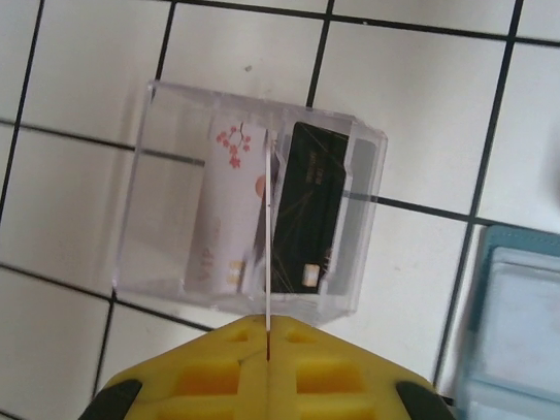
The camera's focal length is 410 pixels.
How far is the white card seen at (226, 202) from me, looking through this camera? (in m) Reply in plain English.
Measured from the camera, the white card seen at (226, 202) is 0.200 metres away.
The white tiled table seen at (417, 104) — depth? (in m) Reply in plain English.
Measured from the camera, the white tiled table seen at (417, 104) is 0.228 metres away.
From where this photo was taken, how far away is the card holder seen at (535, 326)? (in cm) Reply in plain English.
The camera sees the card holder seen at (535, 326) at a depth of 20.3 centimetres.
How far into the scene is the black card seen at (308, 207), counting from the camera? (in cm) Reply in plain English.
The distance from the camera to the black card seen at (308, 207) is 19.9 centimetres.
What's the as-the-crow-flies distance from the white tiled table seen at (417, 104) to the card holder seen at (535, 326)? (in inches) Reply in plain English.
From the white tiled table seen at (417, 104) to the card holder seen at (535, 326) it is 5.1 inches.
